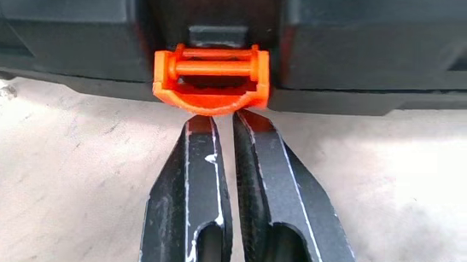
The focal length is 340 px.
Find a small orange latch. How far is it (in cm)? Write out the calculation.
Location: (181, 63)
Opposite edges: (154, 78), (268, 81)
Apparent size = √((268 − 154)² + (81 − 78)²) = 114 px
Physical size ≈ 2.6 cm
Depth = focal length × physical size ÷ apparent size = 340 × 2.6 ÷ 114 = 7.8 cm
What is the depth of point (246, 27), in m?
0.08
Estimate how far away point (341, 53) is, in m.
0.07
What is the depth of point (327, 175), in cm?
10.4
